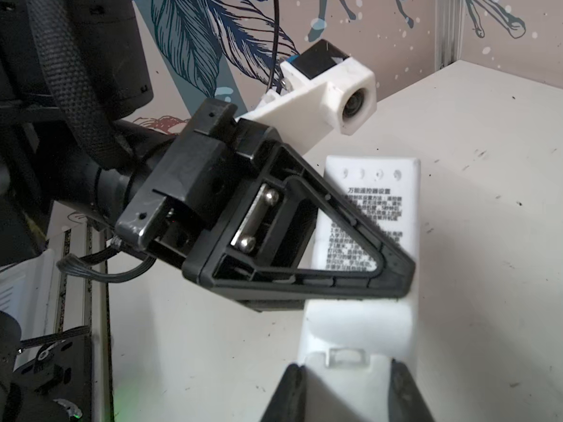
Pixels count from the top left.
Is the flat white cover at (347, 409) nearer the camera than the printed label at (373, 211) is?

yes

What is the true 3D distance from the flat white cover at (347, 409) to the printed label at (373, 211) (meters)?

They're about 0.073 m apart.

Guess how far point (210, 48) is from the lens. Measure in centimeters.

Around 50.2 cm.

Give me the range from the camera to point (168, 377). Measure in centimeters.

Its depth is about 33.1 cm.

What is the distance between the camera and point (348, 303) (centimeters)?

Depth: 13.2 cm.

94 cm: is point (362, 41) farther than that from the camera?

no

